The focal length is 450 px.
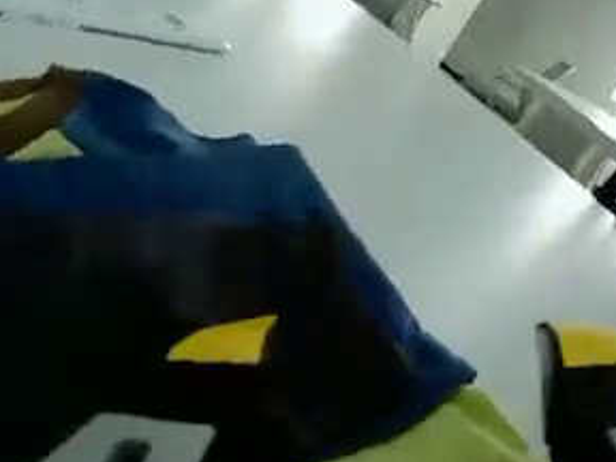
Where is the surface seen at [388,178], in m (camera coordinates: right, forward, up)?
(0.049, 0.273, 0.032)

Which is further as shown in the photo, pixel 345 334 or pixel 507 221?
pixel 507 221

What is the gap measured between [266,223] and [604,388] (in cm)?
13.4

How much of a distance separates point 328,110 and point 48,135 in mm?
203

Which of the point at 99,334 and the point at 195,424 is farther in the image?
the point at 99,334

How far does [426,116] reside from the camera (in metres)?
0.411

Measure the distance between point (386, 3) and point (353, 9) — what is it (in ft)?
6.802

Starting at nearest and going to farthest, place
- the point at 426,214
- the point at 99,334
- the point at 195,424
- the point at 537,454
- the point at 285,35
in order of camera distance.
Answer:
the point at 195,424 < the point at 99,334 < the point at 537,454 < the point at 426,214 < the point at 285,35

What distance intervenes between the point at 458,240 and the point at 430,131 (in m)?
0.159

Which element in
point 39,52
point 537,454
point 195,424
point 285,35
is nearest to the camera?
point 195,424

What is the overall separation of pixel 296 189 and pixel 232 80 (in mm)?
115

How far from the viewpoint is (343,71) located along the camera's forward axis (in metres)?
0.395

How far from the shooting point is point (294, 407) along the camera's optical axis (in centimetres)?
12.6

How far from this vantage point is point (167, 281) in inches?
5.48

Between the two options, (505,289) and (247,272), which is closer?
(247,272)

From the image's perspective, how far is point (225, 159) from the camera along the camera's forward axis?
0.658 ft

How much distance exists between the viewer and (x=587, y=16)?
11.627 ft

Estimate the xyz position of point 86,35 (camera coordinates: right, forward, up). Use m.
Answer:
(-0.139, 0.229, 0.105)

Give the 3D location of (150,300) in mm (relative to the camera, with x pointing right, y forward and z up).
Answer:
(-48, 131, -22)

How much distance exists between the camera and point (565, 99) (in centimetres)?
179.9

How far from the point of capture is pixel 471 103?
0.559 m

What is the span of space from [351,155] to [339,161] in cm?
1.9

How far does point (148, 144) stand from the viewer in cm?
18.3
